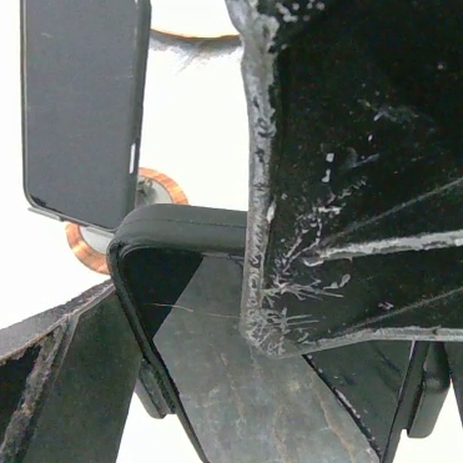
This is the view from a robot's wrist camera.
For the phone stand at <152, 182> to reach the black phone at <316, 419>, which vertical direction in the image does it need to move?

down

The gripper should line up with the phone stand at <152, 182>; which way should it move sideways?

left

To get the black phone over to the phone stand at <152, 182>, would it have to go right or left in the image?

left

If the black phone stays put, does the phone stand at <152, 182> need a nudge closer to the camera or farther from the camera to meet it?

closer

